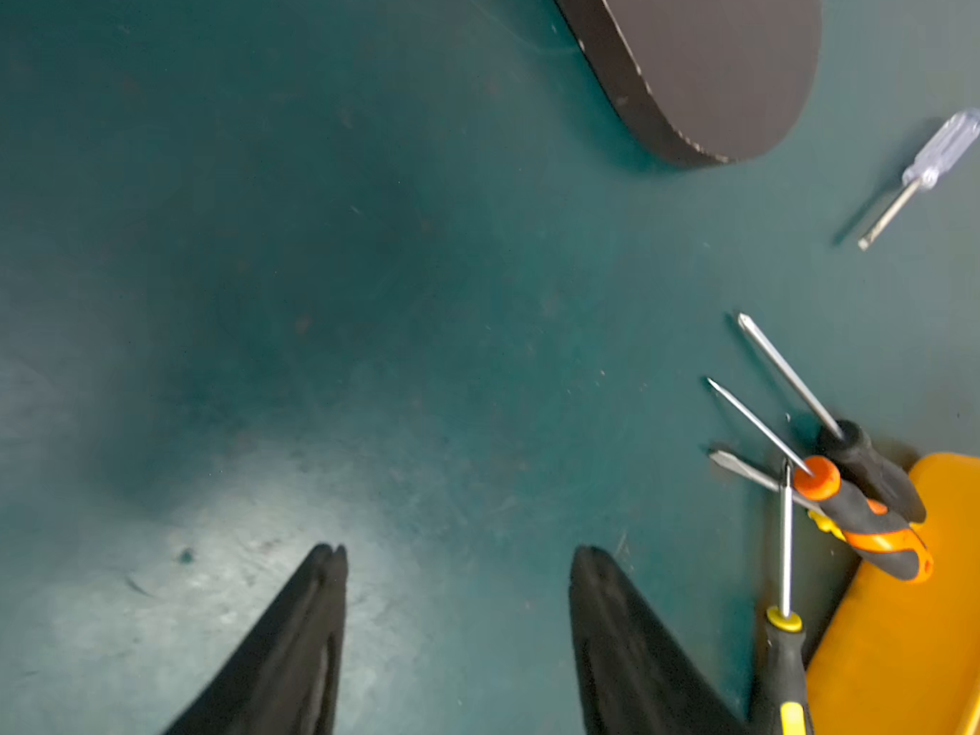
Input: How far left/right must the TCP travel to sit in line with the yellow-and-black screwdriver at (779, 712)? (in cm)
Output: 15.3 centimetres right.
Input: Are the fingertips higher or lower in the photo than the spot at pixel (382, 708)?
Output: Higher.
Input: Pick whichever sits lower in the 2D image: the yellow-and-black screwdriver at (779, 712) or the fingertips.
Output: The yellow-and-black screwdriver at (779, 712).
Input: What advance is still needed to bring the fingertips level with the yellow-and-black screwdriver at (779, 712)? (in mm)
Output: 61 millimetres.
